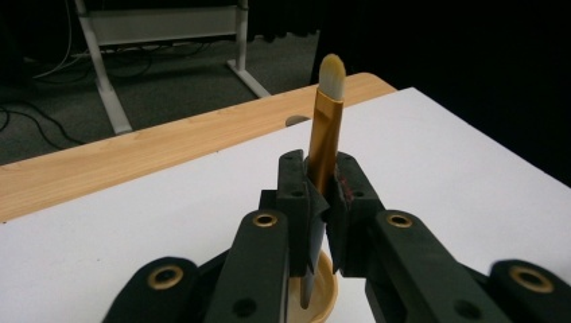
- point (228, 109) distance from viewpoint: 44.4 cm
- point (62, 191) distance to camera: 30.4 cm
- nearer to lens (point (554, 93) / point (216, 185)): point (216, 185)
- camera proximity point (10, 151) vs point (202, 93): point (10, 151)
